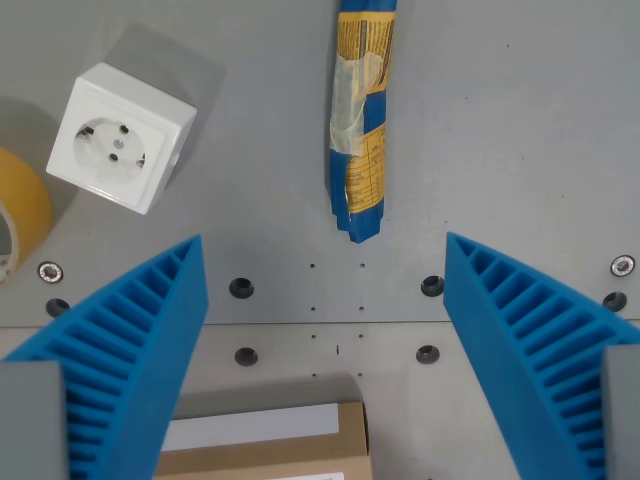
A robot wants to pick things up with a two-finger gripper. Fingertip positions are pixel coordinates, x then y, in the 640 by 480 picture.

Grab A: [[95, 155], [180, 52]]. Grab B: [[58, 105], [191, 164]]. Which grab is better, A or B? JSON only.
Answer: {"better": "B", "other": "finger_hits_object"}

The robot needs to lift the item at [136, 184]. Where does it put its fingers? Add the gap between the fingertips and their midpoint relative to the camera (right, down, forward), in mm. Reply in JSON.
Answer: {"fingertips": [[58, 106], [190, 167]], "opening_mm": 84, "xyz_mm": [-121, -67, 373]}

